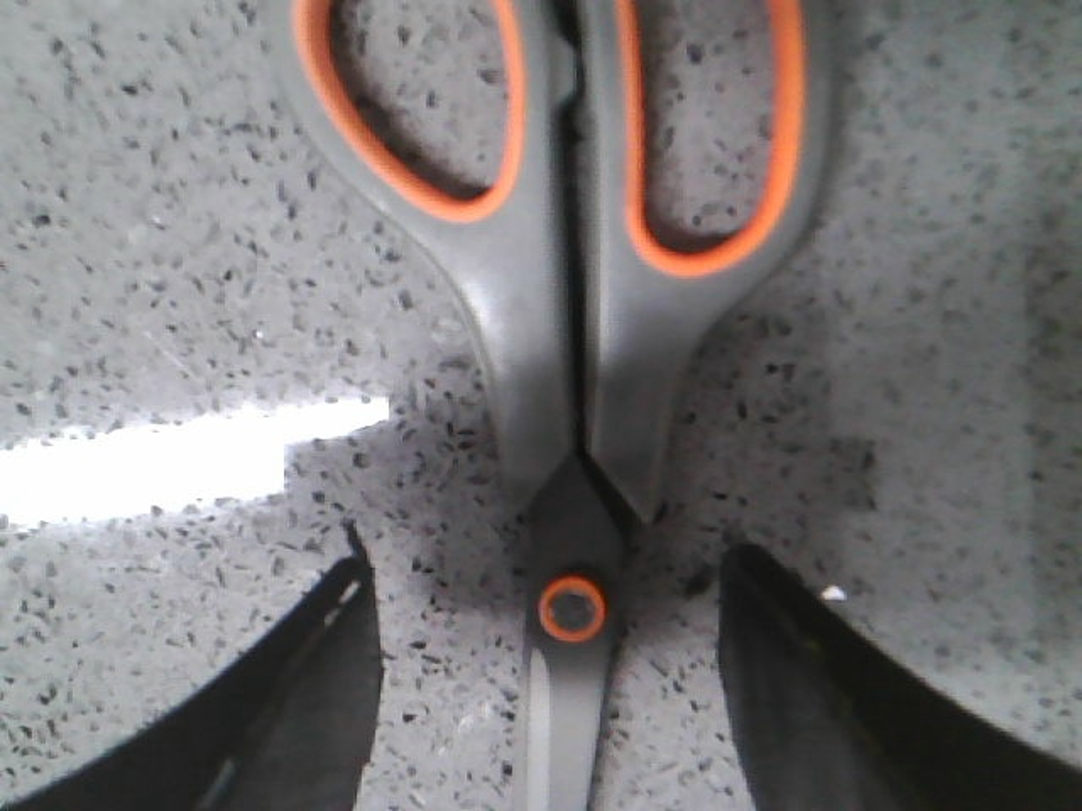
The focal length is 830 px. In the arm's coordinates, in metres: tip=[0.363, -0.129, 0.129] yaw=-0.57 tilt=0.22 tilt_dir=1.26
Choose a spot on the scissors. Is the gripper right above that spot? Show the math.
Scissors: pixel (587, 333)
Spot straight below the gripper: (555, 575)
Gap right in the image ~ 0.006 m
Gap up in the image ~ 0.038 m
Image right, in the arm's axes = (cos(yaw), sin(yaw)) = (cos(-0.57), sin(-0.57)) = (0.842, -0.540)
Image up, in the arm's axes = (-sin(yaw), cos(yaw)) = (0.540, 0.842)
Move = gap right * image right + gap up * image up = 0.006 * (0.842, -0.540) + 0.038 * (0.540, 0.842) = (0.026, 0.029) m
Target = tip + move = (0.363, -0.129) + (0.026, 0.029) = (0.389, -0.100) m
Length of the move = sqrt(0.026**2 + 0.029**2) = 0.039 m
Lined up (within 0.02 m)? 0.039 >= 0.02, so no
